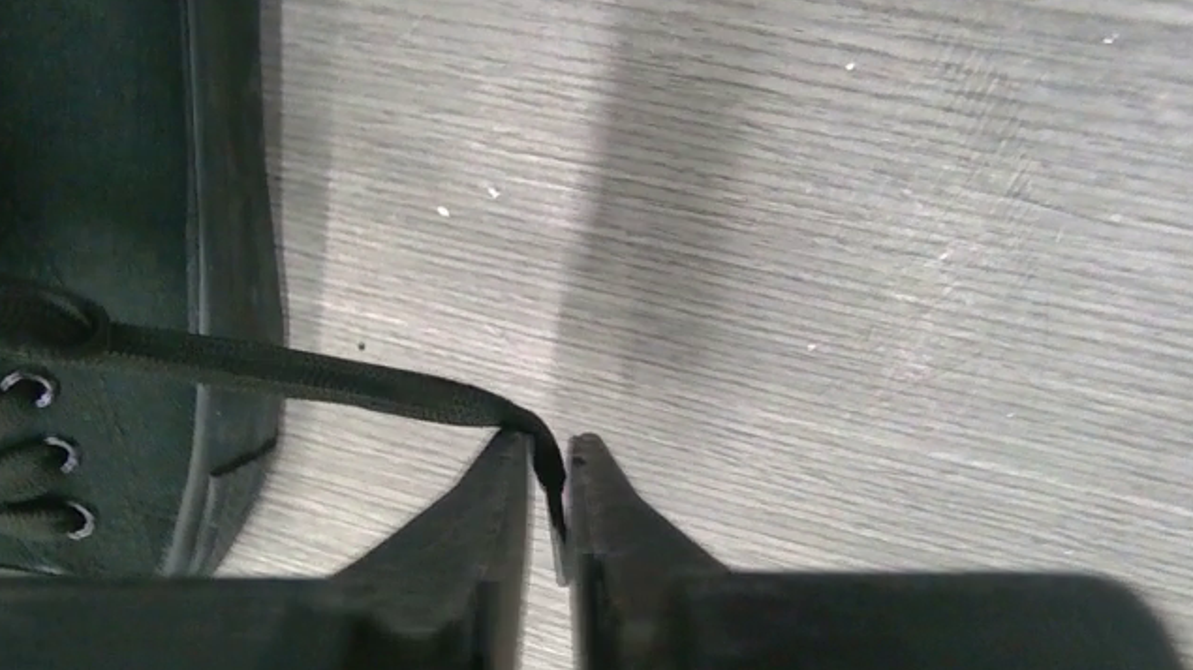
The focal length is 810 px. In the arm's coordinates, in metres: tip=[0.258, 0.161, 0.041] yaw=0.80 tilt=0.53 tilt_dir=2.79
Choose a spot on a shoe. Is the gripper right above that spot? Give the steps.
Shoe: pixel (17, 256)
Spot straight below the gripper: (581, 379)
Gap right in the image ~ -0.087 m
Gap up in the image ~ 0.035 m
Image right, in the arm's axes = (cos(yaw), sin(yaw)) = (cos(0.80), sin(0.80)) = (0.697, 0.717)
Image up, in the arm's axes = (-sin(yaw), cos(yaw)) = (-0.717, 0.697)
Move = gap right * image right + gap up * image up = -0.087 * (0.697, 0.717) + 0.035 * (-0.717, 0.697) = (-0.086, -0.038) m
Target = tip + move = (0.258, 0.161) + (-0.086, -0.038) = (0.172, 0.123) m
Length of the move = sqrt((-0.086)**2 + (-0.038)**2) = 0.094 m
Lined up (within 0.02 m)? 0.094 >= 0.02, so no
